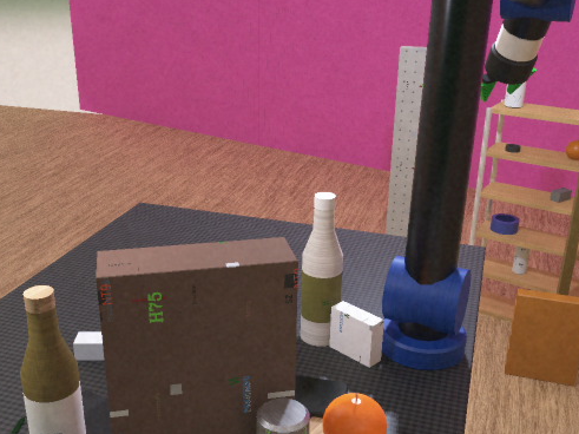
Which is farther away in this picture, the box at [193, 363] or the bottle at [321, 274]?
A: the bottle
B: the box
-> A
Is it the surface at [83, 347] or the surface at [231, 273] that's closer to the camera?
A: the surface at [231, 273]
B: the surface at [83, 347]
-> A
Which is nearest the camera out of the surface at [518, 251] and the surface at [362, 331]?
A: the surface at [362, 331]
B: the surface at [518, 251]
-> A
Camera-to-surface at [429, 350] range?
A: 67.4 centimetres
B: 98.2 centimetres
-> B
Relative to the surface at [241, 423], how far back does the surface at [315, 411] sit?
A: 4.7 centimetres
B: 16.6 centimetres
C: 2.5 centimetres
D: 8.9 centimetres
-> B
